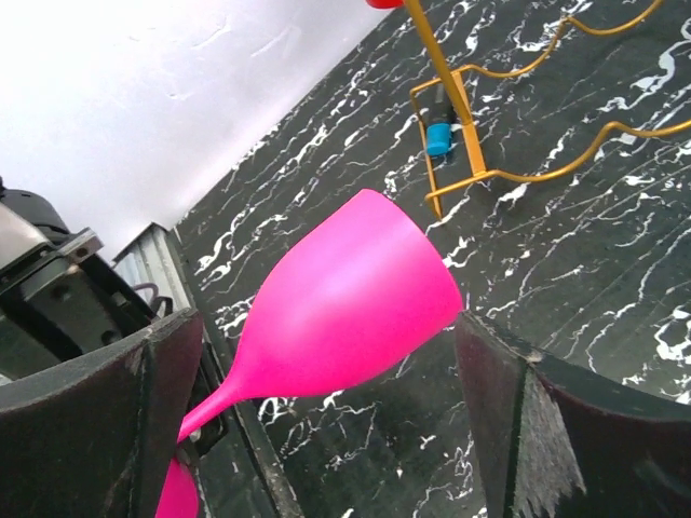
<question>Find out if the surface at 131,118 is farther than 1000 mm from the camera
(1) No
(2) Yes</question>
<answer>1</answer>
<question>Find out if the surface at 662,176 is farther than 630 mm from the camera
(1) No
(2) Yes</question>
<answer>1</answer>
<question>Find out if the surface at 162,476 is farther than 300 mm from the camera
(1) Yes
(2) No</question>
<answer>2</answer>
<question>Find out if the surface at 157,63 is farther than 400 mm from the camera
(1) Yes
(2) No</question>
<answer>1</answer>
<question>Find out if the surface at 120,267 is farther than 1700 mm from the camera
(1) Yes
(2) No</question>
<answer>2</answer>
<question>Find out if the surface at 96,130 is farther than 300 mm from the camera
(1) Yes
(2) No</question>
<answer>1</answer>
